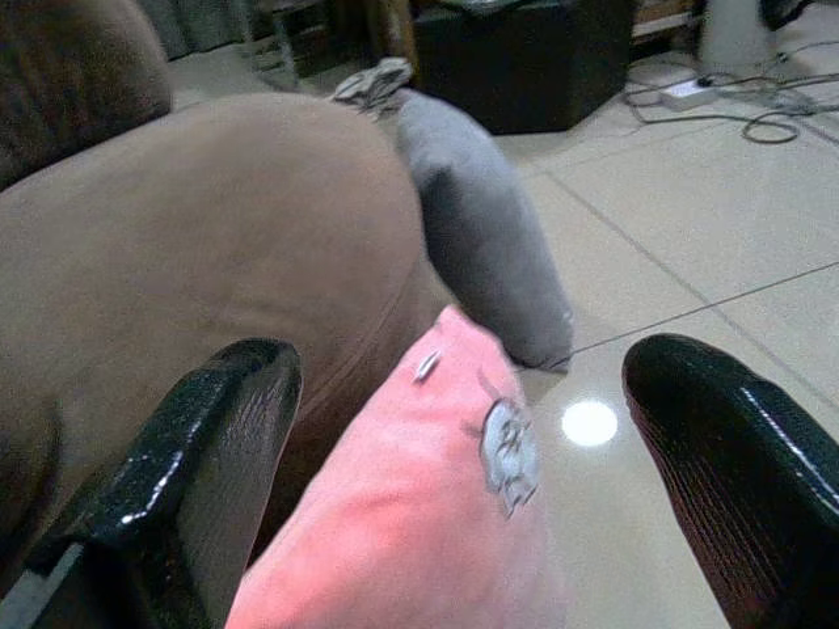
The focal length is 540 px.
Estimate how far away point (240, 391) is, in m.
0.075
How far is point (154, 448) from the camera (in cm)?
6.4
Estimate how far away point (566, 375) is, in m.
0.793
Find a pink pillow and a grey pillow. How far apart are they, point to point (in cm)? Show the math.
Pink pillow: pixel (417, 530), depth ≈ 30.6 cm
Grey pillow: pixel (488, 248), depth ≈ 65.9 cm
Gap across the image ≈ 21.9 cm
Depth gap = 65.9 - 30.6 = 35.3 cm
Total distance = sqrt(gap across the image^2 + depth gap^2) = sqrt(21.9^2 + 35.3^2) = 41.5 cm
